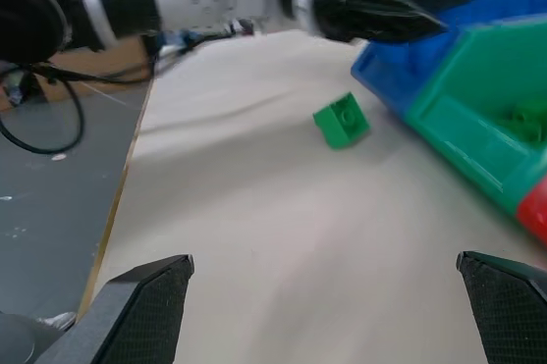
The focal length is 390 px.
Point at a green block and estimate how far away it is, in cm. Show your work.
Location: (341, 122)
Opposite edges: (331, 103), (354, 142)
Size in the image = √((354 − 331)² + (142 − 103)²) = 45 px
True size ≈ 3.3 cm
Distance from the camera = focal length × true size / size in the image = 390 × 3.3 / 45 = 28.6 cm
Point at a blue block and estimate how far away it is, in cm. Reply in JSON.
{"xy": [394, 71], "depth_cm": 30.8}
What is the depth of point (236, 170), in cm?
29.4
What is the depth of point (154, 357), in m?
0.076
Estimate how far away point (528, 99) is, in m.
0.270
